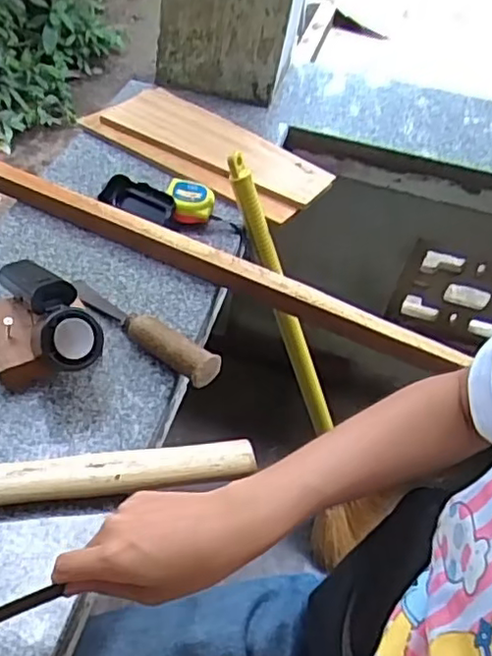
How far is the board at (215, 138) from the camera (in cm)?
93.2
